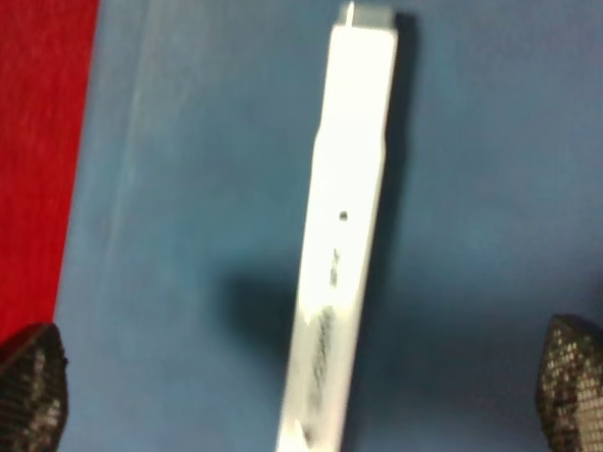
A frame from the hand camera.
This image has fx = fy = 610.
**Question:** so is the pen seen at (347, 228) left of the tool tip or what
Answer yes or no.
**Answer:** no

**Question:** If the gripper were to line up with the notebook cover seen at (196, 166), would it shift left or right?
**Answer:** left

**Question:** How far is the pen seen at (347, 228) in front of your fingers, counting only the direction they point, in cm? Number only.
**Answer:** 3.0

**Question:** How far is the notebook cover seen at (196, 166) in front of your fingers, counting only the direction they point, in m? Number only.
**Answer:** 0.051

